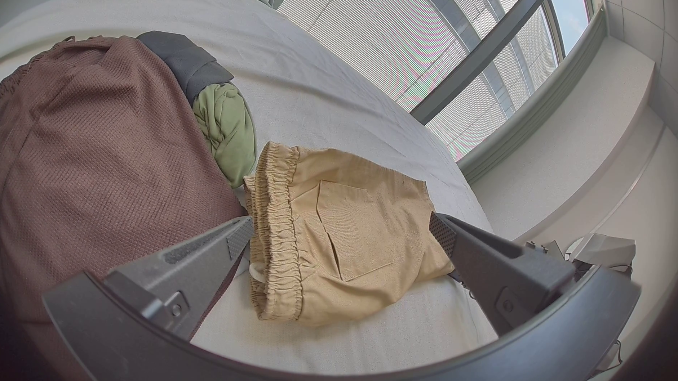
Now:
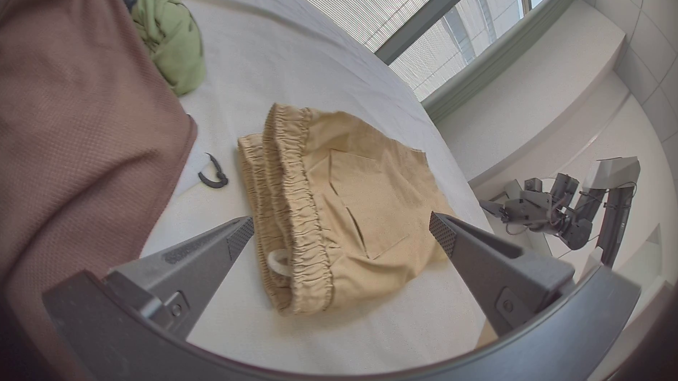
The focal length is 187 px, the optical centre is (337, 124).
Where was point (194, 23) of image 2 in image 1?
[248, 115]
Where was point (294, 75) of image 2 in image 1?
hidden
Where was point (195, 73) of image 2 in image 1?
[250, 169]
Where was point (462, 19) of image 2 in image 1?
[497, 69]
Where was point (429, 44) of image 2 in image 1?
[466, 98]
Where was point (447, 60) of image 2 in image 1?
[485, 113]
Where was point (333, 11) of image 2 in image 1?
[372, 69]
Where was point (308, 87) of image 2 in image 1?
hidden
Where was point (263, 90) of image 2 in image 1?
hidden
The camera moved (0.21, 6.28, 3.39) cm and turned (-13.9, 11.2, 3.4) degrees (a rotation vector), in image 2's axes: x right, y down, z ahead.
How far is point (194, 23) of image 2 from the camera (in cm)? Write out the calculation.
Same point in image 1: (248, 115)
Lens distortion: too large to triangulate
Depth ≈ 17.0 cm
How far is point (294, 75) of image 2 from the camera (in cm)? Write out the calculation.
Same point in image 1: hidden, so can't triangulate
Depth ≈ 31.1 cm
